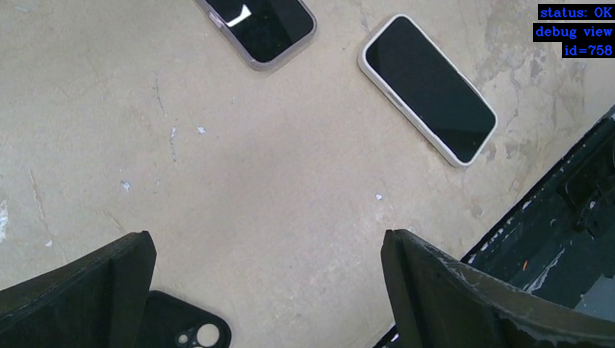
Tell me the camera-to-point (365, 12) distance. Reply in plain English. About 15.5in from the camera.
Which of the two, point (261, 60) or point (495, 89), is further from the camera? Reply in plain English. Point (495, 89) is the farther one.
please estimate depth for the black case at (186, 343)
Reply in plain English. 11.7in.
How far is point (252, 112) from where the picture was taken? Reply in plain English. It's roughly 13.5in from the lens.
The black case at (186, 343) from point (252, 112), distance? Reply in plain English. 7.3in
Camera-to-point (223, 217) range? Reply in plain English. 12.7in or so.
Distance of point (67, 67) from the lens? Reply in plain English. Depth: 11.7in.
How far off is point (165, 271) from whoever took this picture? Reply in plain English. About 11.9in from the camera.
